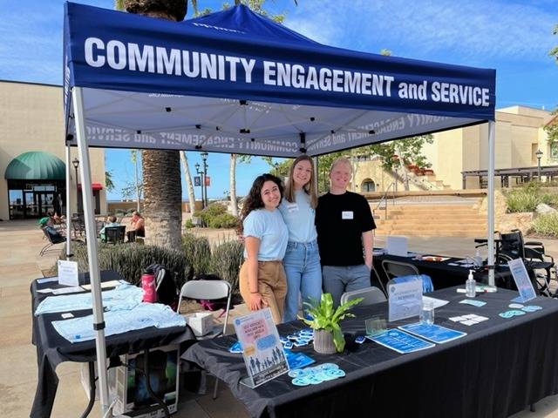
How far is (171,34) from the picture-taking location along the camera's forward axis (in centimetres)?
215

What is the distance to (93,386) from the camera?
255cm

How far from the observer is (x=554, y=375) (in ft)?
9.12

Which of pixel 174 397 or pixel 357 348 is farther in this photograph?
pixel 174 397

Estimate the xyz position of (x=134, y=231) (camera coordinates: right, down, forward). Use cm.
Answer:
(-365, 56, 1043)

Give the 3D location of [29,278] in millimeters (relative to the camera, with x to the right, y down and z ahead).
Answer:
(-4861, 1349, 8031)

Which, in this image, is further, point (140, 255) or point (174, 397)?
point (140, 255)

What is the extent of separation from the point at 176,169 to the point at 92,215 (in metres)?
4.47

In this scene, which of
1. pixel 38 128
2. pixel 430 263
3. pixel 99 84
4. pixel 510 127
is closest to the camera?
pixel 99 84

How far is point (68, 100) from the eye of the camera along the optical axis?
10.0 feet

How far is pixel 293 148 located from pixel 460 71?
3.50 metres

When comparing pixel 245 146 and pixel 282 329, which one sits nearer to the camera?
pixel 282 329

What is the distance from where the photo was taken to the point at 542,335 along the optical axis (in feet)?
8.68

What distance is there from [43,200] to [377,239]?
2689 centimetres

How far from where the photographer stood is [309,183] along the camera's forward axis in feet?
10.7

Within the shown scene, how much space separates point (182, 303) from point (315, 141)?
3.03m

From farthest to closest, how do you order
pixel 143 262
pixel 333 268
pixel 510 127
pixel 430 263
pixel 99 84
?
1. pixel 510 127
2. pixel 143 262
3. pixel 430 263
4. pixel 333 268
5. pixel 99 84

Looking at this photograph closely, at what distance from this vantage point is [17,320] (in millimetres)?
5172

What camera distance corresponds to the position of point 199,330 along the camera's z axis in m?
3.08

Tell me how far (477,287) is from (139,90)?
9.71 ft

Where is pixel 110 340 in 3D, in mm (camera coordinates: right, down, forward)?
(-963, 749, 2355)

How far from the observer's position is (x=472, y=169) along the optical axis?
3925 centimetres

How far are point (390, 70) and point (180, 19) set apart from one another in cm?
441
